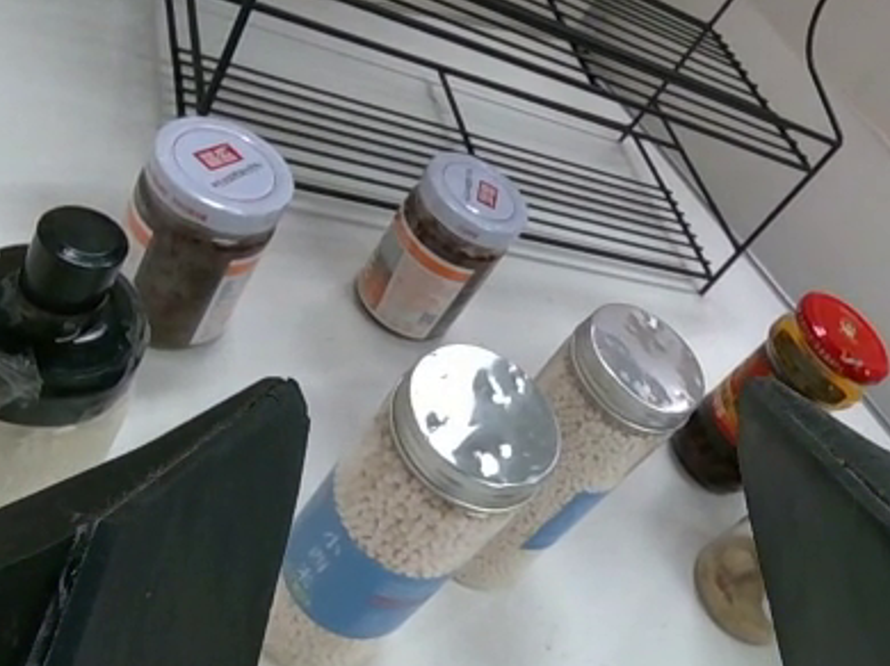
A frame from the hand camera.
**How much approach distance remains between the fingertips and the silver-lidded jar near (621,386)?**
10.7 cm

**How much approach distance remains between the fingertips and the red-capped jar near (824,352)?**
20.8 cm

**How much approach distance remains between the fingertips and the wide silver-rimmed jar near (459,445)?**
5.5 cm

